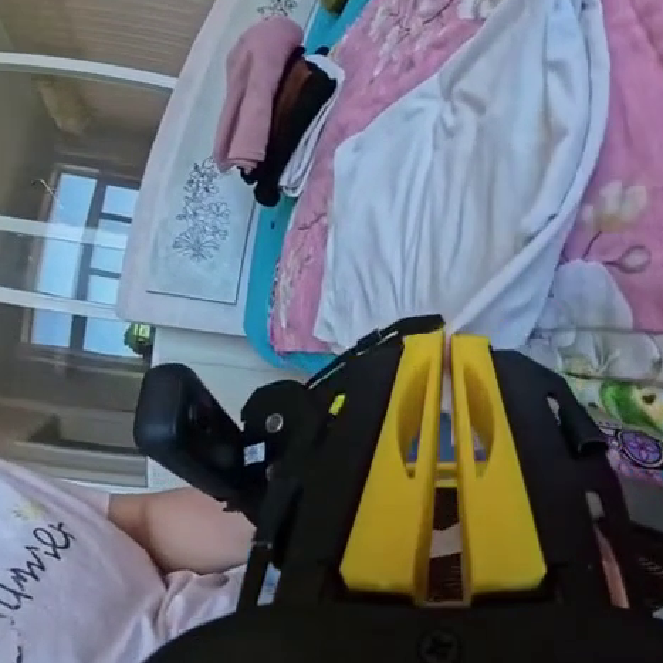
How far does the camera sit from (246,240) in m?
1.258

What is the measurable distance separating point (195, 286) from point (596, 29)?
4.029 ft

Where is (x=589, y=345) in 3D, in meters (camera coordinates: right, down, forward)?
(0.115, 0.006, 0.152)

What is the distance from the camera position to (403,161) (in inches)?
13.44

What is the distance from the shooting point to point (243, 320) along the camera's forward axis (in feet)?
4.138

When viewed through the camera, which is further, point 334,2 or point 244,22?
point 244,22

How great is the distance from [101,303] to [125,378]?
2.338m

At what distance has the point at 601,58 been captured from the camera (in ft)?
0.437

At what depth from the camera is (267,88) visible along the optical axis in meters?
0.646

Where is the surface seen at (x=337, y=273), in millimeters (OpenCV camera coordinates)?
(5, -65, 447)

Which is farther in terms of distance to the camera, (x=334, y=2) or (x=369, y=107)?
(x=334, y=2)

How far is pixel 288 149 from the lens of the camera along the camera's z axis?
2.364 ft

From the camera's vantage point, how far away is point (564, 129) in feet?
0.478

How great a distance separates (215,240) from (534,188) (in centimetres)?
119.0

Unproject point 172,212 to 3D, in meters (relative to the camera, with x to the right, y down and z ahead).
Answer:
(-0.517, -0.367, 1.216)

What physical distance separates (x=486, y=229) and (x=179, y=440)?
19.1cm

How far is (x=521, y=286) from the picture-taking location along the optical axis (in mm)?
163

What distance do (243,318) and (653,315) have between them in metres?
1.211

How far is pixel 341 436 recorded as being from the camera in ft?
0.277

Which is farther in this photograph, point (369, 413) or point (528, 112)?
point (528, 112)

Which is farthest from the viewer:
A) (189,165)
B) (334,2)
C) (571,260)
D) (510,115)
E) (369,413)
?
(189,165)

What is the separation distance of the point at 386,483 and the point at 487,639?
0.118 feet

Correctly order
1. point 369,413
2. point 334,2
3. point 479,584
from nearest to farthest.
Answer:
point 479,584, point 369,413, point 334,2
